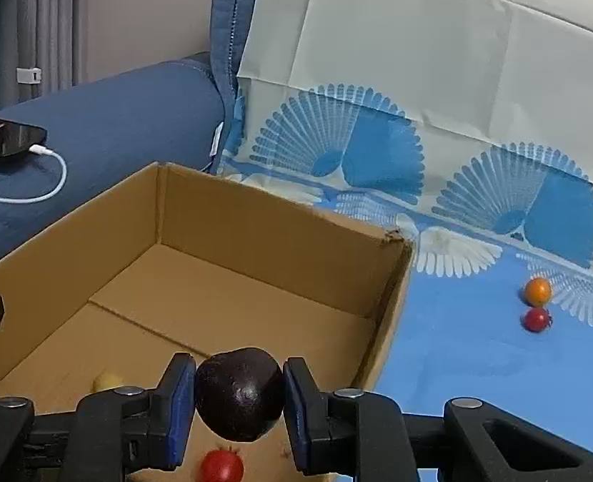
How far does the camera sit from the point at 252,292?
55.5 centimetres

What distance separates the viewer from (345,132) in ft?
2.632

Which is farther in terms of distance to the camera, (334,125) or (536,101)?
(334,125)

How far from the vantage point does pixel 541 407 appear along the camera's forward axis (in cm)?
50.3

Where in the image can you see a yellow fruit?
(108, 380)

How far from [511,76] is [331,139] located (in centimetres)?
29.3

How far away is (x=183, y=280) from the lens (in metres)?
0.549

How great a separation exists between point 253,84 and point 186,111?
13.6 centimetres

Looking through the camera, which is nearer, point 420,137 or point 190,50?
point 420,137

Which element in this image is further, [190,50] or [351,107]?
[190,50]

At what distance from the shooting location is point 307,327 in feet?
1.711

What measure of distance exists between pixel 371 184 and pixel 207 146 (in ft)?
0.837

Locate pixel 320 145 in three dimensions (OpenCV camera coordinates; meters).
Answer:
(0.038, -0.146, 0.818)

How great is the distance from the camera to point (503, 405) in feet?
1.645

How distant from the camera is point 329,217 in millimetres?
518

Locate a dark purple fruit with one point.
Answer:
[238, 394]

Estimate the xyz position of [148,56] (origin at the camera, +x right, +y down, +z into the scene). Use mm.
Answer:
(-317, -405, 1094)

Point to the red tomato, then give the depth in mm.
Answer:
(222, 470), 335 mm

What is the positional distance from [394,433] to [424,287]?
0.599m

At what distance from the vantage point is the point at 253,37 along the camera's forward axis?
0.806 meters
